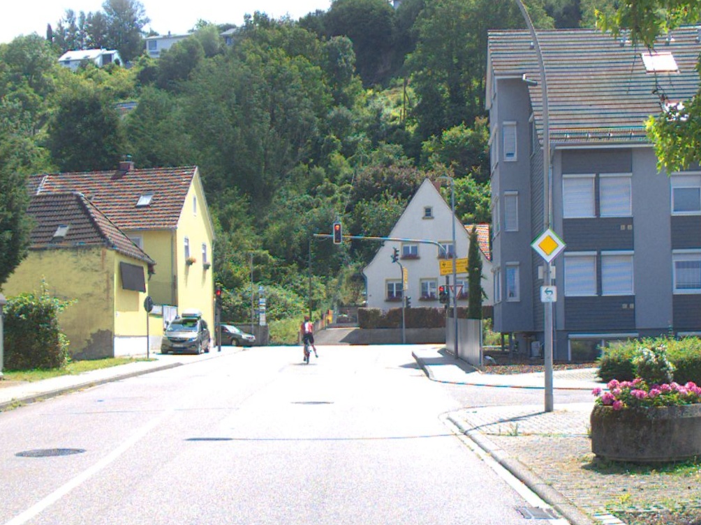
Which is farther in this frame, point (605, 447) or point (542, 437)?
point (542, 437)

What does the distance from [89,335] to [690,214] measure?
25.1 metres

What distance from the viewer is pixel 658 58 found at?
772 centimetres

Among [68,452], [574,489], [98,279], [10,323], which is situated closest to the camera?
[574,489]

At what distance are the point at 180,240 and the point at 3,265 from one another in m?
33.1

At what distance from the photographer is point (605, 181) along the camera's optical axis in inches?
1573

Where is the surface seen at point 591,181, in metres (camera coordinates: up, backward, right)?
(2.72, -39.94, 8.49)

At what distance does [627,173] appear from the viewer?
39748 mm

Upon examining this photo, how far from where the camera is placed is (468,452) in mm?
13260

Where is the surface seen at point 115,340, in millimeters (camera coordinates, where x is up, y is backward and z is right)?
(-3187, -48047, -10012)

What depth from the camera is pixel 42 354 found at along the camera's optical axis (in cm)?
3296

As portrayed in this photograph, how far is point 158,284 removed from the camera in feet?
194

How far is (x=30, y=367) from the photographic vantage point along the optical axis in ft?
109

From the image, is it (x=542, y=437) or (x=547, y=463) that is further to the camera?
(x=542, y=437)

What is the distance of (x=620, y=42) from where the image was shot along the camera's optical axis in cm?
835

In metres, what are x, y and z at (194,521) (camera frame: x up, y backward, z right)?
(-1.93, -8.73, -1.22)

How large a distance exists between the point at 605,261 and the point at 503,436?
85.2ft

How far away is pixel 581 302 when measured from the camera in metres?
39.6

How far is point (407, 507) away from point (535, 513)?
1.04m

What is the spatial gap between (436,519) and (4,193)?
20.2m

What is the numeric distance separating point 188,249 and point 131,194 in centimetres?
423

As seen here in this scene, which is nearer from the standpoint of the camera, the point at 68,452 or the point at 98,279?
the point at 68,452

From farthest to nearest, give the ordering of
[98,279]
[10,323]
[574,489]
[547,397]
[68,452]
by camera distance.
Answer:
[98,279] → [10,323] → [547,397] → [68,452] → [574,489]
